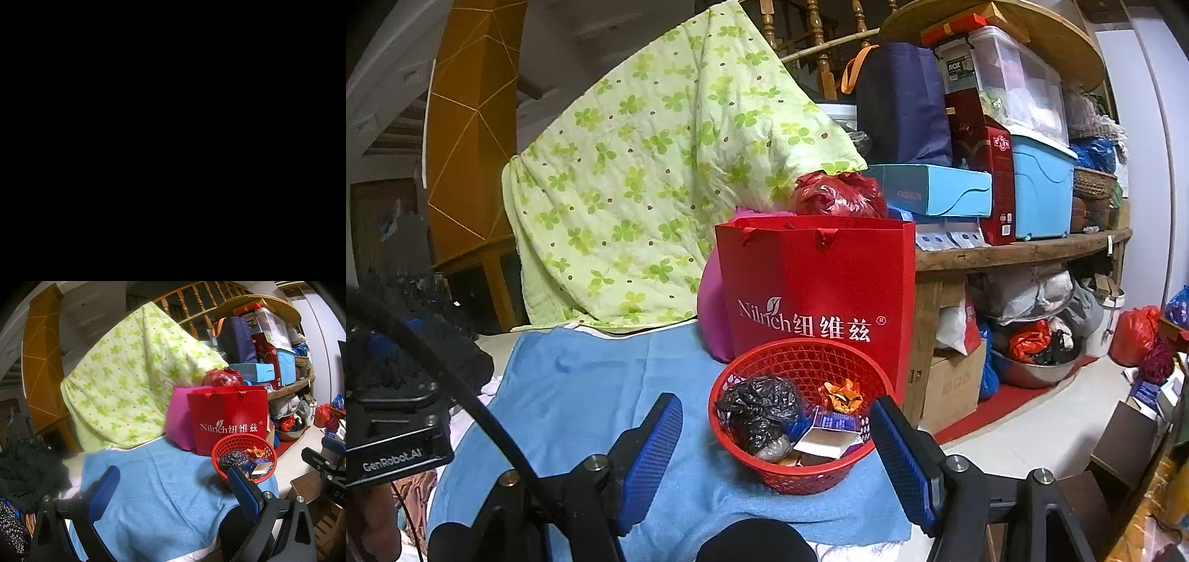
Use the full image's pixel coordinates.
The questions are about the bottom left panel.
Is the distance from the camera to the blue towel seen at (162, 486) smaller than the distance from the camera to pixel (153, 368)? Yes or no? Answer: yes
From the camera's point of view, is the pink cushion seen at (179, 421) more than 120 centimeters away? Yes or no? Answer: no
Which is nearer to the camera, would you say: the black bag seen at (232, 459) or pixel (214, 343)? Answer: Looks like the black bag seen at (232, 459).
